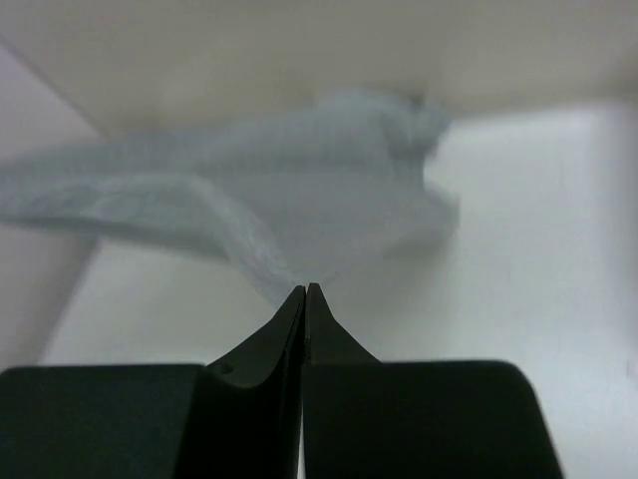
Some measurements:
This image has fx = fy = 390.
Seen from the camera, the spot at [556, 144] lies at a depth of 52.5 centimetres.
The depth of the spot at [245, 364] is 7.7 centimetres.
The estimated depth of the spot at [505, 217] from the camera is 50.2 centimetres.
As for the spot at [473, 230] and the spot at [211, 333], the farther away is the spot at [211, 333].
The distance from the camera to the spot at [383, 351] is 47.7 centimetres.
Seen from the camera, the spot at [613, 68] lies at a depth of 48.7 centimetres.
